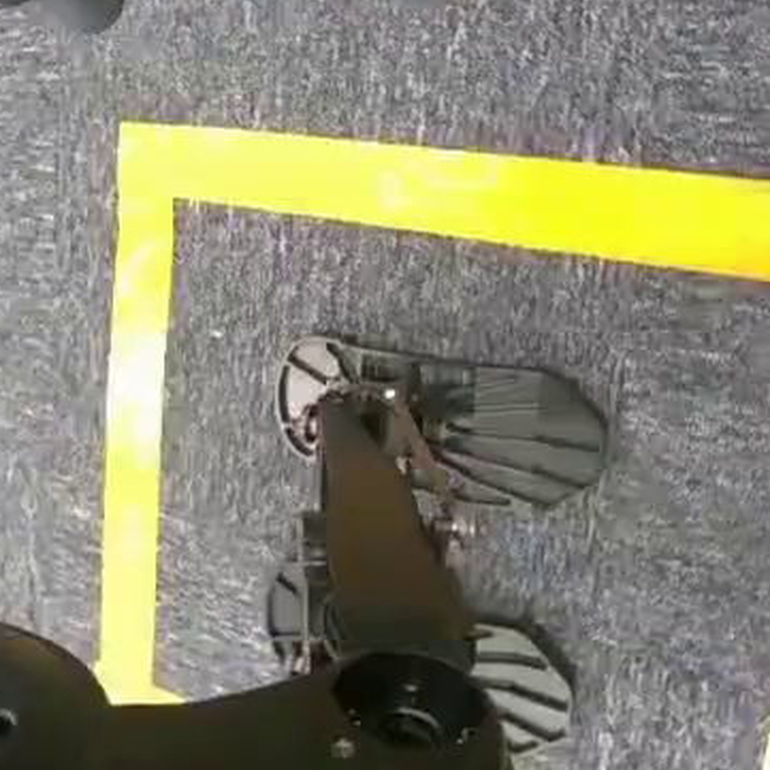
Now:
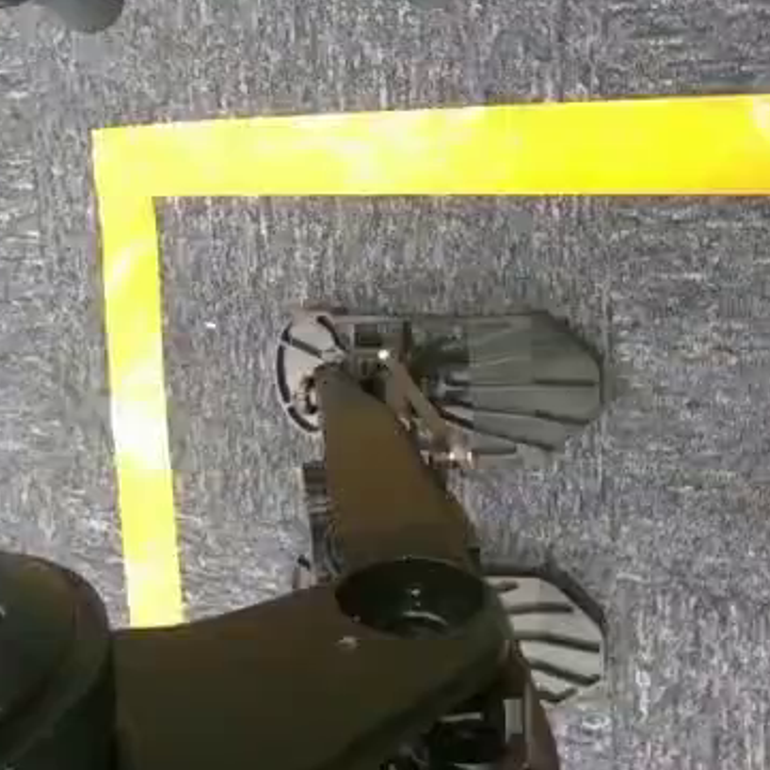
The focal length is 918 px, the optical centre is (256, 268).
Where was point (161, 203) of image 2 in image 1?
[181, 205]
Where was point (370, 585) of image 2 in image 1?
[367, 676]
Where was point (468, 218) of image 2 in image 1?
[490, 266]
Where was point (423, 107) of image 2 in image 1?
[459, 148]
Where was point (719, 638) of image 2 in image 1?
[687, 713]
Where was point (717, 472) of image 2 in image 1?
[708, 552]
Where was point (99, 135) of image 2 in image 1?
[126, 128]
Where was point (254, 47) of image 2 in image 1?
[295, 63]
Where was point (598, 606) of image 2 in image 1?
[570, 666]
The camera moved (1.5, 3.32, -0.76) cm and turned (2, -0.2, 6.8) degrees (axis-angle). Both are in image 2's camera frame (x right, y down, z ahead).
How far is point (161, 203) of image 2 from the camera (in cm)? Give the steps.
Match in image 1: (181, 205)
Lens distortion: small
Corrected for the turn = (181, 205) rotated by (-2, 0.2, -6.8) degrees = (179, 246)
Disparity in y = 246 - 203 = 43 px
Pixels from centre = 246 - 268 = -22 px
Depth = (focal length * move down - pixels from centre * move ahead) / disparity = (918 * 3.32 - (-22) * (-0.76)) / 43 = (3047.76 - 16.72) / 43 = 3031.04 / 43 = 70.5 cm
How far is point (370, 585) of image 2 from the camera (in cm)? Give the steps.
Match in image 1: (367, 676)
Lens distortion: small
Corrected for the turn = (367, 676) rotated by (-2, 0.2, -6.8) degrees = (422, 699)
Disparity in y = 699 - 585 = 114 px
Pixels from centre = 699 - 268 = 431 px
Depth = (focal length * move down - pixels from centre * move ahead) / disparity = (918 * 3.32 - 431 * (-0.76)) / 114 = (3047.76 - (-327.56)) / 114 = 3375.32 / 114 = 29.6 cm
